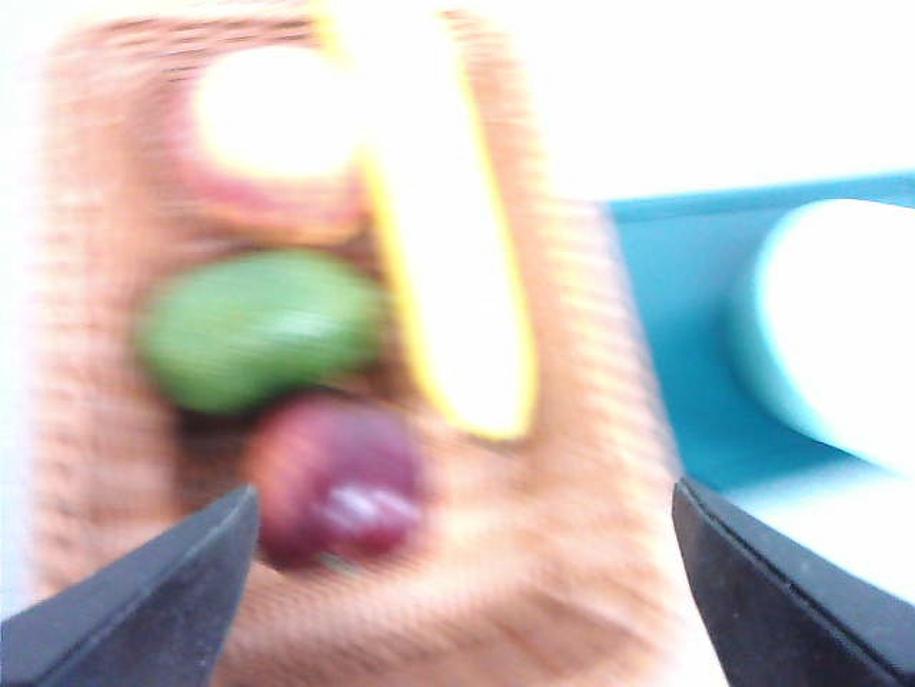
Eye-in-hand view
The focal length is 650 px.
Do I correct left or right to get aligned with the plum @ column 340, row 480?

left

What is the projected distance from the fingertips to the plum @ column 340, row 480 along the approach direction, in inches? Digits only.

2.8

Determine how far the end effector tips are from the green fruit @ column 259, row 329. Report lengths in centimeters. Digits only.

12.4

